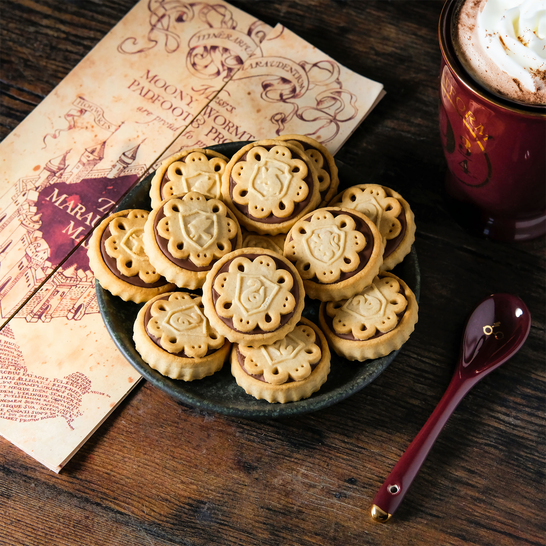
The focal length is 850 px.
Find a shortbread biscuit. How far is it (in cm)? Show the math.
Position in the image: (254, 296)
Edges: (204, 289), (303, 303)
Span in pixels = sqrt((303 - 204)**2 + (303 - 289)**2) = 100 px
Actual span ~ 5.0 cm
Depth = focal length * actual span / span in pixels = 850 * 5.0 / 100 = 42.5 cm
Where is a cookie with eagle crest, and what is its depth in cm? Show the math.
Position in the image: (189, 237)
Edges: (154, 267), (226, 207)
Span in pixels = sqrt((226 - 154)**2 + (267 - 207)**2) = 94 px
Actual span ~ 4.9 cm
Depth = focal length * actual span / span in pixels = 850 * 4.9 / 94 = 44.3 cm
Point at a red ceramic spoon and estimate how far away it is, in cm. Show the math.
Position in the image: (473, 366)
Edges: (374, 518), (517, 297)
Span in pixels = sqrt((517 - 374)**2 + (518 - 297)**2) = 263 px
Actual span ~ 14.7 cm
Depth = focal length * actual span / span in pixels = 850 * 14.7 / 263 = 47.5 cm
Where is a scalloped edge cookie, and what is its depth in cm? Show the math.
Position in the image: (240, 334)
Edges: (202, 288), (299, 318)
Span in pixels = sqrt((299 - 202)**2 + (318 - 288)**2) = 102 px
Actual span ~ 5.1 cm
Depth = focal length * actual span / span in pixels = 850 * 5.1 / 102 = 42.5 cm
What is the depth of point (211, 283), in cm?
43.2
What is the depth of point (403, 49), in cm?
57.5
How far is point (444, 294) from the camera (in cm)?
50.6
